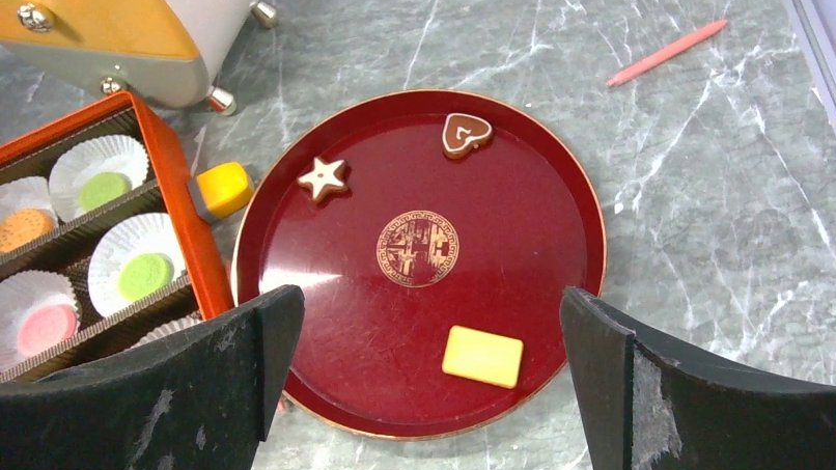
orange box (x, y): (189, 227)
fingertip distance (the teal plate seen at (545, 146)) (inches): Not in view
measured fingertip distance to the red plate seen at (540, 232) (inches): 9.6
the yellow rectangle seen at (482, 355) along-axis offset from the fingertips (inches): 2.7
